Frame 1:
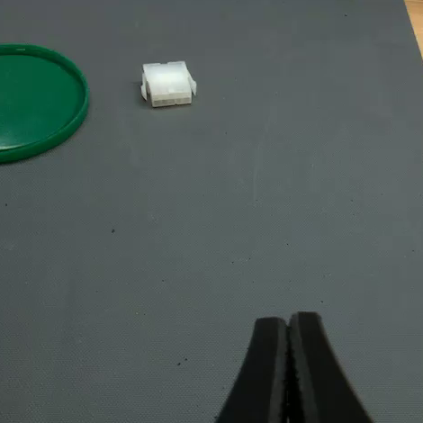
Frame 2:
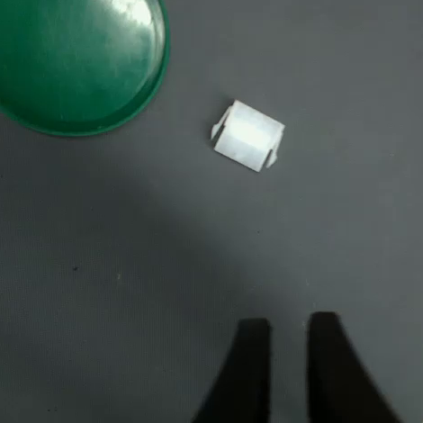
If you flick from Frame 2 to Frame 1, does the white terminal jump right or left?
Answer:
left
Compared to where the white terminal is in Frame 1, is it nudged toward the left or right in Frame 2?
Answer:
right
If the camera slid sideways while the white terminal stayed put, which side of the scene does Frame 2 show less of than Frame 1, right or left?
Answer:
right
